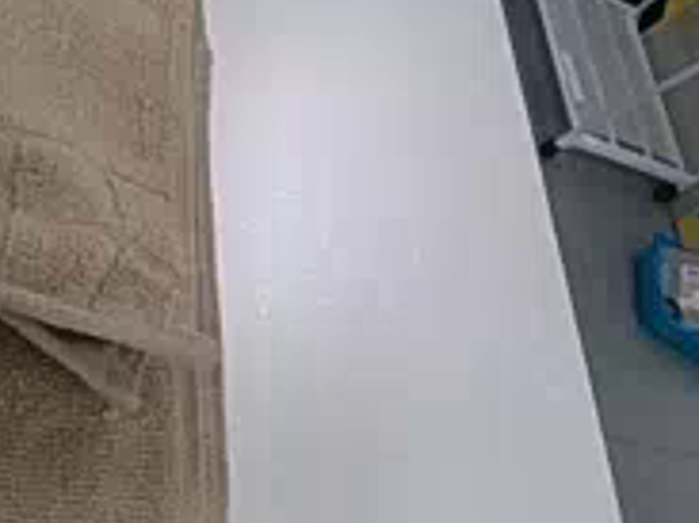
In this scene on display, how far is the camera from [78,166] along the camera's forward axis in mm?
220

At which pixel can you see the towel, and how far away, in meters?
(1, 517), 0.185 meters

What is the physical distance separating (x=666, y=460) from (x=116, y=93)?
1709mm

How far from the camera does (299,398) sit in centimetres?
26.9

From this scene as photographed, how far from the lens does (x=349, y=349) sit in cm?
29.1

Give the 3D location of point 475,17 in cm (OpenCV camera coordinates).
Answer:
(6.0, -12.3, 43.1)

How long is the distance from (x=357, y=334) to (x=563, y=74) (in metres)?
1.818

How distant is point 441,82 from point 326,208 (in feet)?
0.364

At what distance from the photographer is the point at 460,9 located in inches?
16.80

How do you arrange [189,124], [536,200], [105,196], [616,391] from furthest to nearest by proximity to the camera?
[616,391], [536,200], [189,124], [105,196]

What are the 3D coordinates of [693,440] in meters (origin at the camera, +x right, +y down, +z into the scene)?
(0.677, 0.362, 1.838)

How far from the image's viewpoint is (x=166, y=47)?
0.276 metres

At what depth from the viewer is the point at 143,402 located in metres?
0.217

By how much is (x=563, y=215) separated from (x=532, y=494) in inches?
64.73

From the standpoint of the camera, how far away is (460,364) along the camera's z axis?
0.320 metres

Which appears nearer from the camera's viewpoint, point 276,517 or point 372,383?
point 276,517

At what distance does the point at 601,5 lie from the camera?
2.243m

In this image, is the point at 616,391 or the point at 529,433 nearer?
the point at 529,433
